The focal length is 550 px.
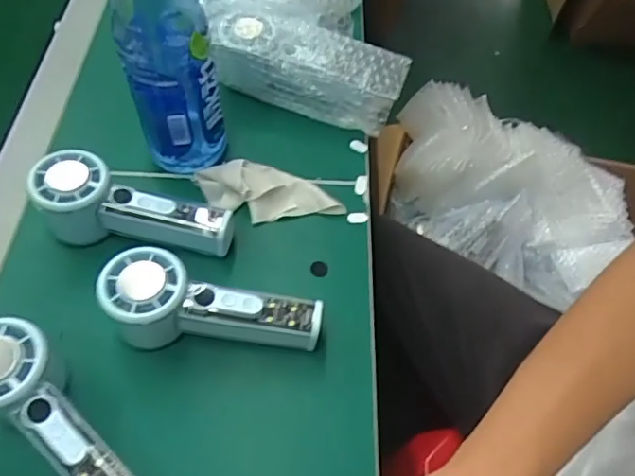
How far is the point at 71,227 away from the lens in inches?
18.33

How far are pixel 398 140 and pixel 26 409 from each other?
0.84m

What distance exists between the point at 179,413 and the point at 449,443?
0.32 metres

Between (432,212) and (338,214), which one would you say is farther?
(432,212)

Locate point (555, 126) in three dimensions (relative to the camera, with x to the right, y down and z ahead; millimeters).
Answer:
(802, -377, 1823)

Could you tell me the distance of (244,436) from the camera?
1.337 feet

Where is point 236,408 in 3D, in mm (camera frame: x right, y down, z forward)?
(-60, 125, 413)

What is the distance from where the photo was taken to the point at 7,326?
364 mm

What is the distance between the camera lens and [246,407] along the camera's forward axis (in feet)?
1.36

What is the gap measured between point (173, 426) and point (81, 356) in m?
0.09

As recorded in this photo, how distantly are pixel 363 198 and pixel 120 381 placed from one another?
25.0 cm

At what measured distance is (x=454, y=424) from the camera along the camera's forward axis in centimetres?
59.0

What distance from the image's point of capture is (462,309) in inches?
22.59

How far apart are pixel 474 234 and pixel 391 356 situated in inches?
11.18

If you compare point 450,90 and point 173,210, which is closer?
point 173,210

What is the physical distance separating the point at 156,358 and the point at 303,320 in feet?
0.37

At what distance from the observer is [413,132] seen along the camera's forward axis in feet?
3.22

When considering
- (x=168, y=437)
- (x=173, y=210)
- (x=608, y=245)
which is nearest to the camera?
(x=168, y=437)

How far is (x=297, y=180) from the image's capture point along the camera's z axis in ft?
1.64

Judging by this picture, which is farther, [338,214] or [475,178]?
[475,178]

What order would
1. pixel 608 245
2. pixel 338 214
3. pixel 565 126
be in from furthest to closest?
pixel 565 126, pixel 608 245, pixel 338 214

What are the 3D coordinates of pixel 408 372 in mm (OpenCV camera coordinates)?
(96, 141, 580)

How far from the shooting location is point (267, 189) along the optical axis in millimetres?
488
